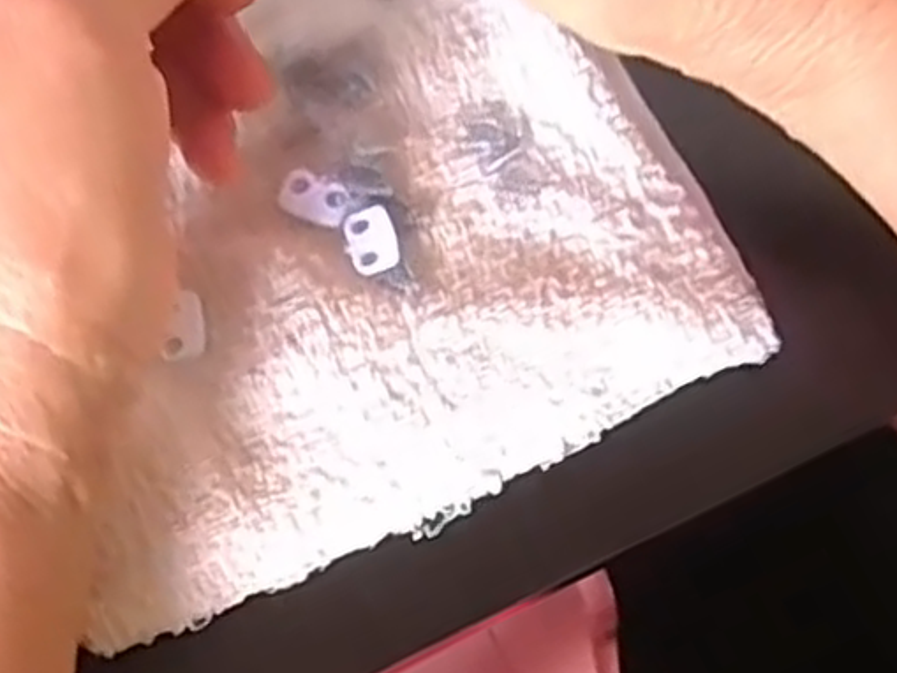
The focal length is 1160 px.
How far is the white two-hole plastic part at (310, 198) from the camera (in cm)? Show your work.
Opposite edges: (280, 187), (351, 211)
Actual size ~ 2.0 cm
Size in the image = sqrt((351 - 280)**2 + (211 - 187)**2) = 75 px
Distance = focal length * actual size / size in the image = 1160 * 2.0 / 75 = 30.9 cm
